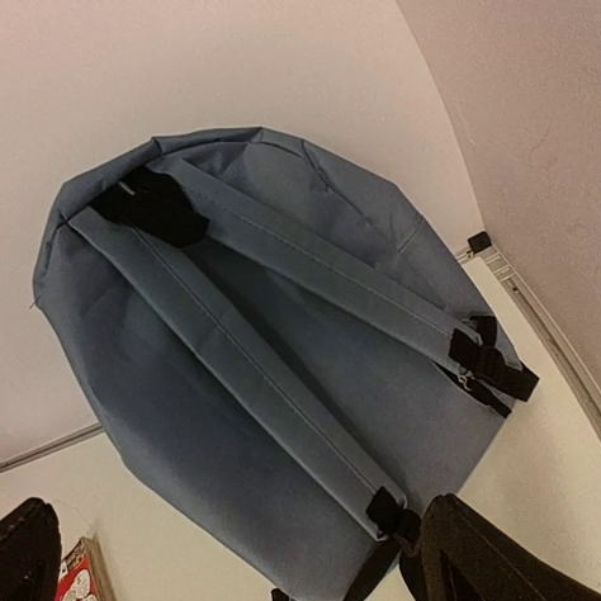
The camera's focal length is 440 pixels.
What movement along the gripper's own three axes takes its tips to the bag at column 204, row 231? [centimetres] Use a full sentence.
The end effector reaches the bag at column 204, row 231 with its fingertips after moving 2.7 centimeters to the left, 0.8 centimeters up and 20.4 centimeters forward.
